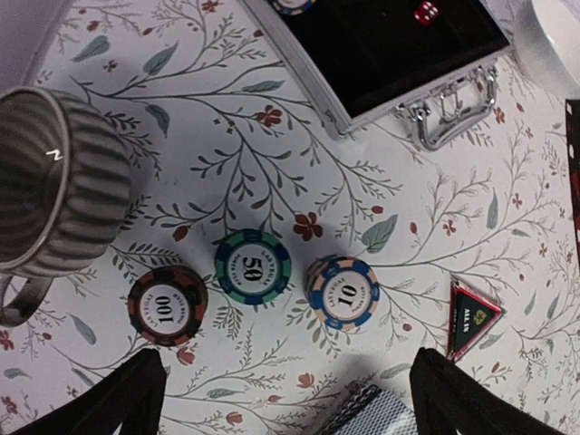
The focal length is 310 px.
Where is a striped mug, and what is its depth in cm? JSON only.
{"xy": [65, 181], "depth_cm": 10.2}
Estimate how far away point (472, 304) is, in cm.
20.3
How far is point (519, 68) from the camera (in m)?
0.237
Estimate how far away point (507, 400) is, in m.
0.211
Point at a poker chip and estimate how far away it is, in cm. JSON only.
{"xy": [252, 262], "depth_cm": 16.2}
